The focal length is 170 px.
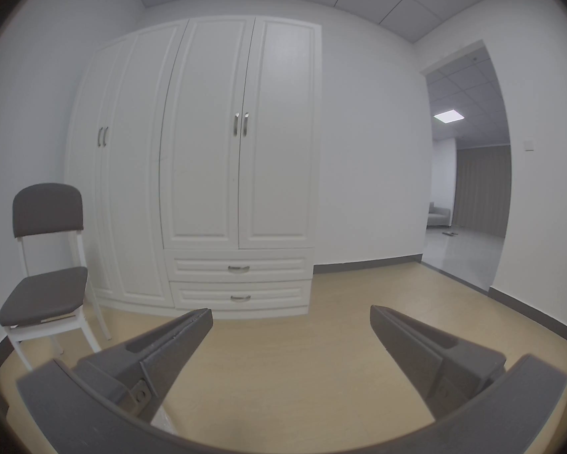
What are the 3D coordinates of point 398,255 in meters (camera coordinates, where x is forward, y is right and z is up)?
(1.727, 1.314, -0.334)

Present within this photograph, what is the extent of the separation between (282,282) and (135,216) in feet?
2.84

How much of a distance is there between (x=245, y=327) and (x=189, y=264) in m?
0.46

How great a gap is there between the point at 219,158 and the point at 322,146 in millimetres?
931

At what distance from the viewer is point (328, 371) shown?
1.997 feet

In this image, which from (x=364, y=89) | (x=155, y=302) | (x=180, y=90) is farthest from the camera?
(x=364, y=89)

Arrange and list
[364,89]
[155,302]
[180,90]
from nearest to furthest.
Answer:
[180,90] → [155,302] → [364,89]

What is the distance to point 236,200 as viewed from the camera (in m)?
0.81

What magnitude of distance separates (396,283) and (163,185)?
1.87 metres

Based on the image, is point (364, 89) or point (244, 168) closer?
point (244, 168)

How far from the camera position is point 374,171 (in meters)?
1.46

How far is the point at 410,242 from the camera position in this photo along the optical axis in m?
1.73

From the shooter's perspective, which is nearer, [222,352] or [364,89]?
[222,352]

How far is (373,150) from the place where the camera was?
141.8 centimetres

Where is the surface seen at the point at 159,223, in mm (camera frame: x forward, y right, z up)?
(759, -628, 15)

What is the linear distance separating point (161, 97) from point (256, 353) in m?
1.34

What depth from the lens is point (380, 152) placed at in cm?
143.4

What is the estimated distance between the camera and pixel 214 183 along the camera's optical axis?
77.2cm

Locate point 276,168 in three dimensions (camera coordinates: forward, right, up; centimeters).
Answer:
(80.3, -3.6, 28.0)

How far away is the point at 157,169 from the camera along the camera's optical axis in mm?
706

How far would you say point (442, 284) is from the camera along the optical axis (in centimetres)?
122.3

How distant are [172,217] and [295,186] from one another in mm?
630

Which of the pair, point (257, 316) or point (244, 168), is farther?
point (257, 316)
